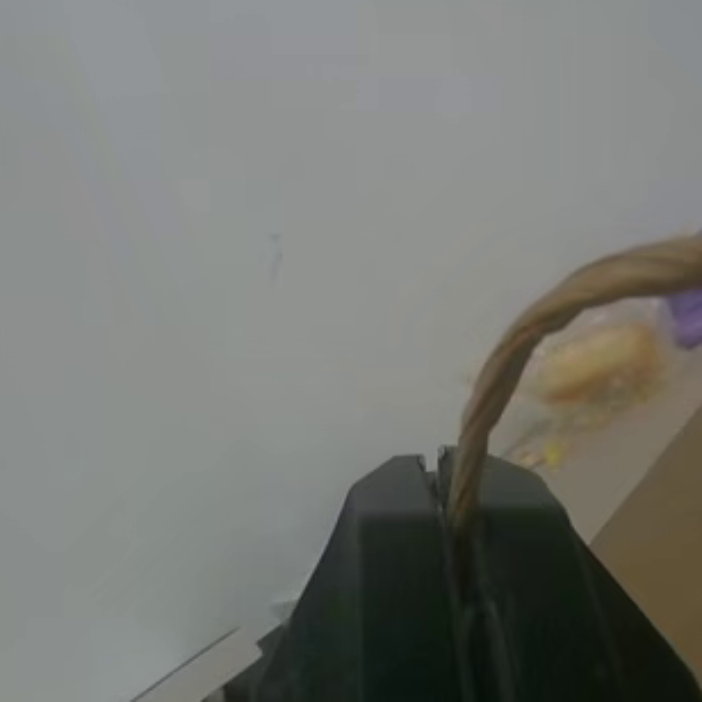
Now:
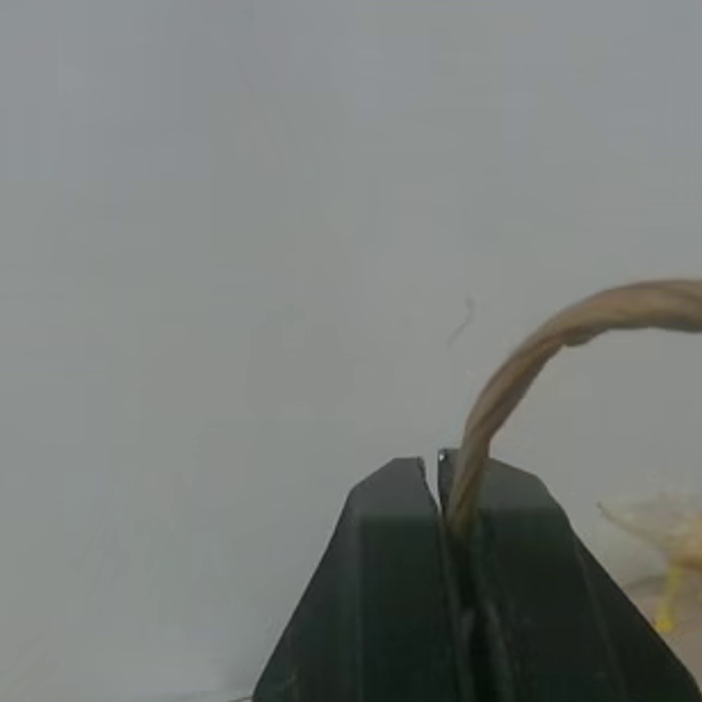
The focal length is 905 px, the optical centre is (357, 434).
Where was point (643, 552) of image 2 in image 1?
[515, 402]
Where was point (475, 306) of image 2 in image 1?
[281, 238]
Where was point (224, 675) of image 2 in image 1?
[178, 660]
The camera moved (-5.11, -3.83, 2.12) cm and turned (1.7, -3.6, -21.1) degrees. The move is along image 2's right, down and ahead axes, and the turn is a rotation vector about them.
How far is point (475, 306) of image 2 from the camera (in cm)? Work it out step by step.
In image 1: (281, 238)
Lens distortion: small
Without the rotation = (281, 238) rotated by (-1.7, 3.6, 21.1) degrees = (407, 262)
Shift in x = 407 - 475 = -68 px
Pixels from centre = 407 - 357 = 50 px
Depth = (focal length * move right - pixels from centre * move ahead) / shift = (905 * (-5.11) - 50 * 2.12) / (-68) = (-4624.55 - 106) / (-68) = -4730.55 / (-68) = 69.6 cm
